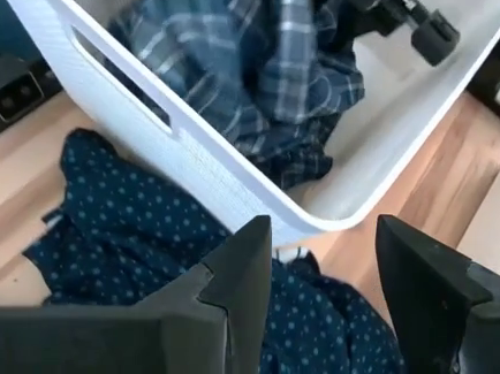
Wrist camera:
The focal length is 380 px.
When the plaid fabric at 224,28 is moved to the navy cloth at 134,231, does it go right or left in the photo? left
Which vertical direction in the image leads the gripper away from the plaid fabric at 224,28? down
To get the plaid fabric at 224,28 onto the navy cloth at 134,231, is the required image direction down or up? down
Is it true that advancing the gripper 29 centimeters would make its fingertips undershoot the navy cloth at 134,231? No
